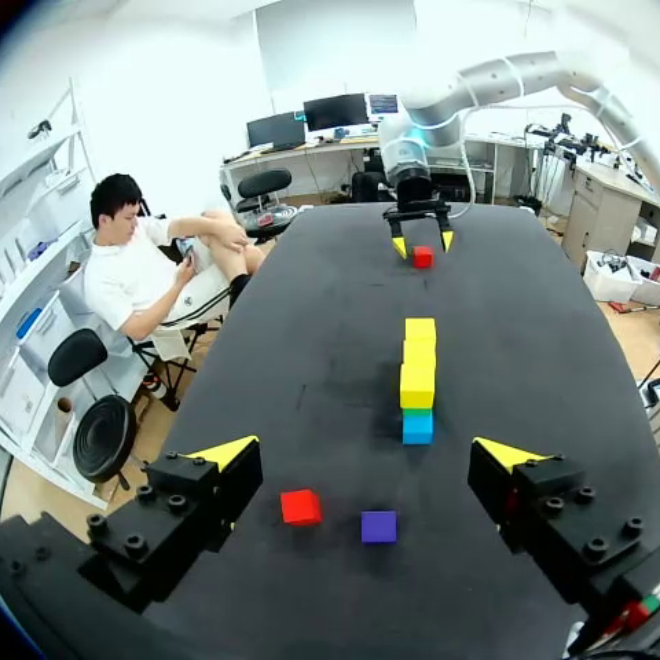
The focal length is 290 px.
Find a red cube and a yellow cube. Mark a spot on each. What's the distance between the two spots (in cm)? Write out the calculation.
Red cube: at (300, 505), depth ≈ 23.5 cm
Yellow cube: at (415, 377), depth ≈ 25.4 cm
Offset across the image ≈ 16.2 cm
Depth offset = 25.4 - 23.5 = 1.9 cm
Straight-line distance = sqrt(offset across the image^2 + depth offset^2) = sqrt(16.2^2 + 1.9^2) = 16.3 cm
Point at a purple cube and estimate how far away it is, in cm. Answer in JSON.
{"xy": [380, 523], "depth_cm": 21.8}
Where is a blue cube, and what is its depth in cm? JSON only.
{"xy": [415, 420], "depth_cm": 28.4}
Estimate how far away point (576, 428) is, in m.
0.273
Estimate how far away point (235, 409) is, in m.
0.350
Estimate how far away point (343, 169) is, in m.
2.680
